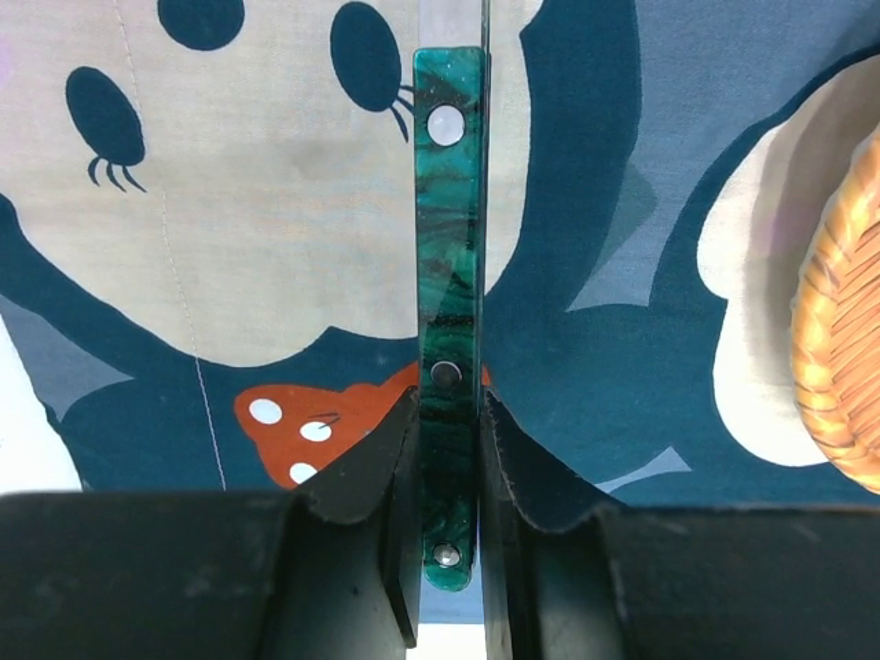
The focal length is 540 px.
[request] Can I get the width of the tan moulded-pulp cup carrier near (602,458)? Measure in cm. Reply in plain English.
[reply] I can't tell, because I don't see any tan moulded-pulp cup carrier.
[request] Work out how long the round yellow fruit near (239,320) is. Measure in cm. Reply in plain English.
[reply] I can't find the round yellow fruit in this picture.
[request] Width across the green handle near (451,316), please. Measure in cm. Reply in plain English.
[reply] The green handle near (451,316) is approximately 1.2 cm in width.
